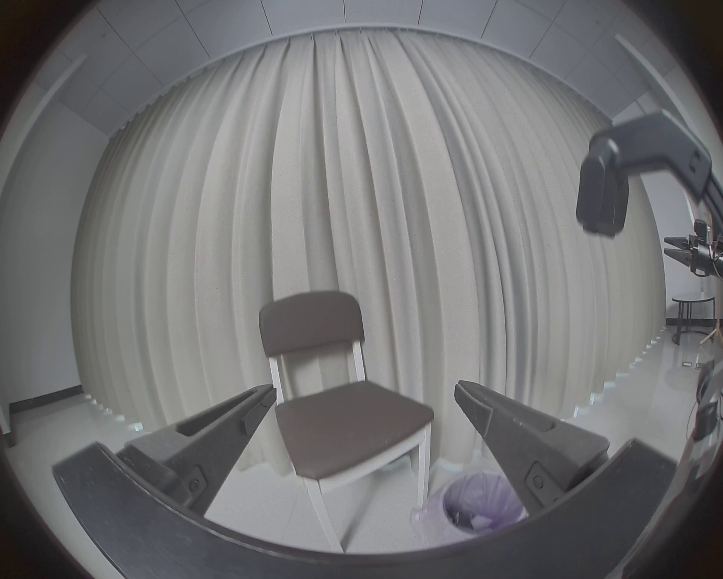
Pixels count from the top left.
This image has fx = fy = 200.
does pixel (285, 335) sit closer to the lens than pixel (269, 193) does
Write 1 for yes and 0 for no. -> 1
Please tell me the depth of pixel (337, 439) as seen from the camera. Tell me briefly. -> In camera coordinates, pixel (337, 439) has a depth of 38.2 centimeters.
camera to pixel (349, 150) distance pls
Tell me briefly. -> Pixel (349, 150) sits 71.0 centimeters from the camera.
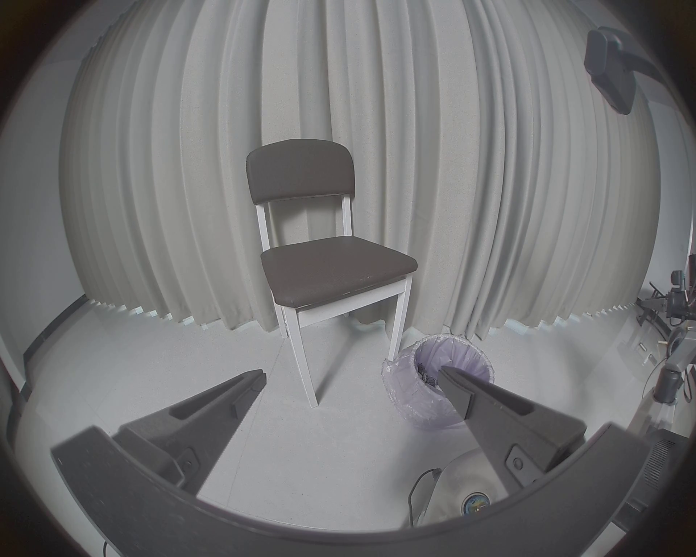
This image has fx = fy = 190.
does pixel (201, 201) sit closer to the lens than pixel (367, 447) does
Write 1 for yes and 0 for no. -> 0
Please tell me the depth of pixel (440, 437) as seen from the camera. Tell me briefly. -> In camera coordinates, pixel (440, 437) has a depth of 42.5 centimeters.
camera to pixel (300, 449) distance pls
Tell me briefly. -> Pixel (300, 449) sits 41.4 centimeters from the camera.
